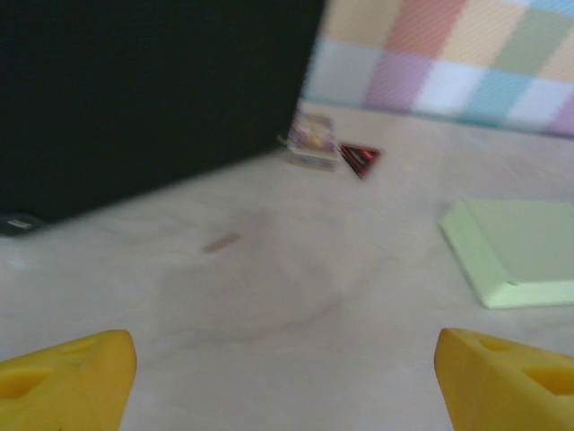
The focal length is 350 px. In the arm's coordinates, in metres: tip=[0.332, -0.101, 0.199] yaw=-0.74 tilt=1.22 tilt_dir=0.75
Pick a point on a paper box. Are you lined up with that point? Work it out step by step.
Paper box: at (525, 247)
Where the gripper would land, going straight down: below the image
Error right in the image ≈ 0.273 m
Error up in the image ≈ 0.173 m
Image right, in the arm's axes = (cos(yaw), sin(yaw)) = (cos(-0.74), sin(-0.74)) = (0.738, -0.674)
Image up, in the arm's axes = (-sin(yaw), cos(yaw)) = (0.674, 0.738)
Move = error right × image right + error up × image up = 0.273 × (0.738, -0.674) + 0.173 × (0.674, 0.738) = (0.318, -0.056) m
Target = tip + move = (0.332, -0.101) + (0.318, -0.056) = (0.650, -0.157) m
Distance to move = √(0.318² + (-0.056)²) = 0.323 m
Lined up (within 0.02 m)? 0.323 ≥ 0.02, so no
